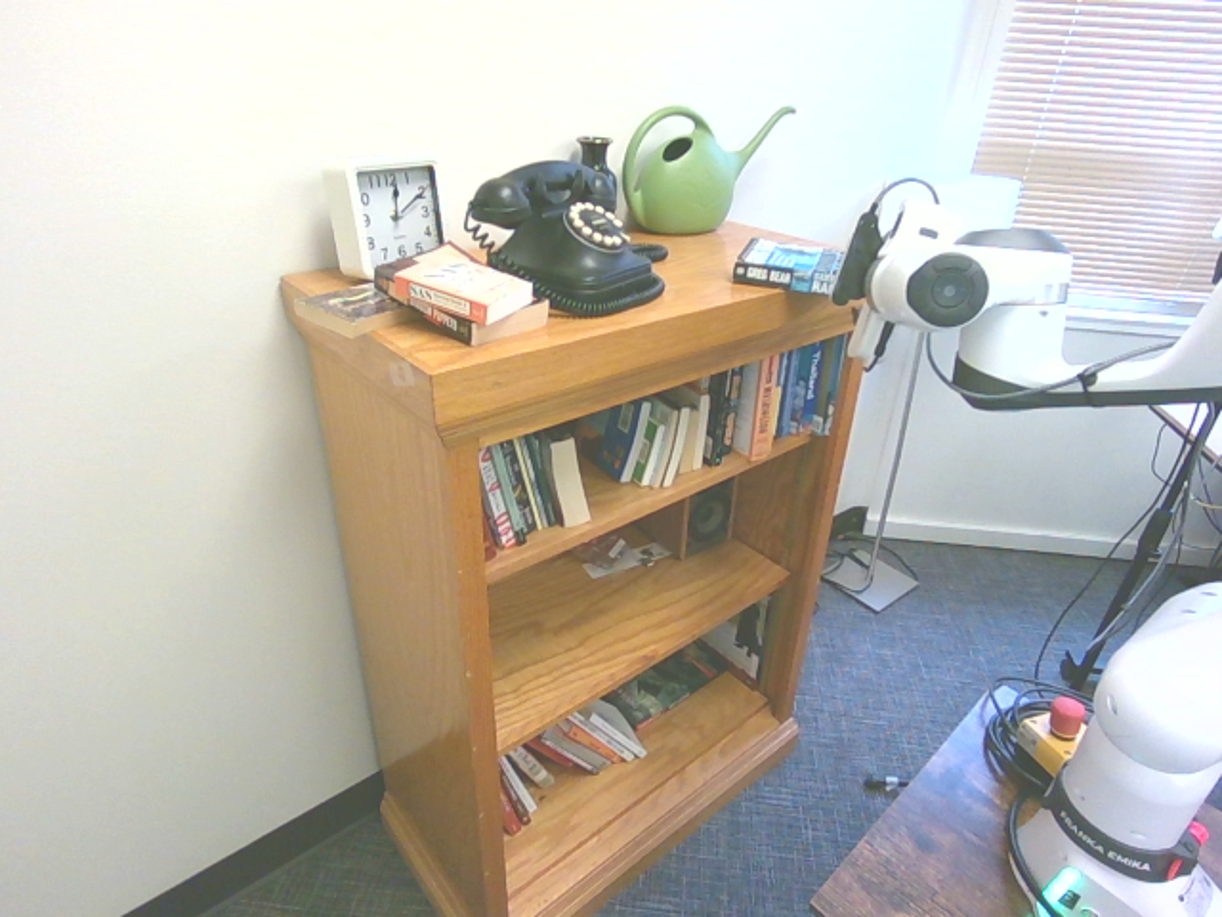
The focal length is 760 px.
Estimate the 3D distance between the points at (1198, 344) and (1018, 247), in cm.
17.6
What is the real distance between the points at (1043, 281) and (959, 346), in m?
0.099
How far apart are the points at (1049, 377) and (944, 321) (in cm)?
11.9
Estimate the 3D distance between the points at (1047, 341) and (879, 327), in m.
0.190
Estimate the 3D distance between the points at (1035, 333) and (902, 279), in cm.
14.1
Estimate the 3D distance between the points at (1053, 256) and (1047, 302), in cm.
4.2
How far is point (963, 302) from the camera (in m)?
0.698
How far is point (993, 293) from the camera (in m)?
0.699
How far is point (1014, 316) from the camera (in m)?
0.729
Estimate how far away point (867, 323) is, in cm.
88.8
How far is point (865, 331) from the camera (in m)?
0.889
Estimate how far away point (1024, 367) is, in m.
0.736
